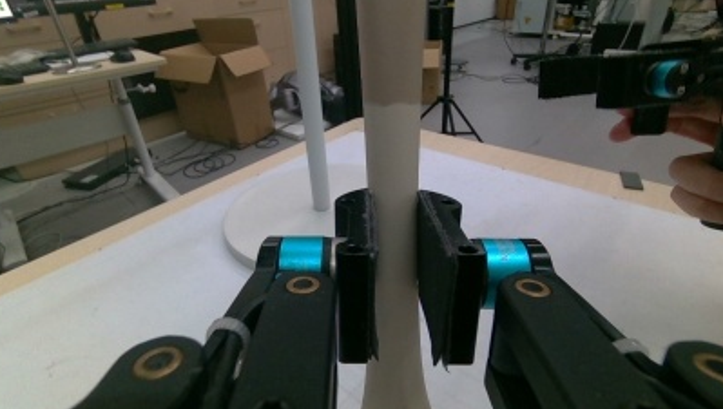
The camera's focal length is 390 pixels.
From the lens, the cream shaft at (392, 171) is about 0.09 metres away.
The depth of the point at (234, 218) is 0.41 metres.
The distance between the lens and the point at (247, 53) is 2.12 metres.
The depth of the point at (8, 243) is 1.44 metres.
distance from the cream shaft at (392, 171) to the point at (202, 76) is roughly 2.27 metres
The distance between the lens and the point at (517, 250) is 0.08 metres.
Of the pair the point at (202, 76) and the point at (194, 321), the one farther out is the point at (202, 76).
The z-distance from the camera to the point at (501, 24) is 4.87 metres.
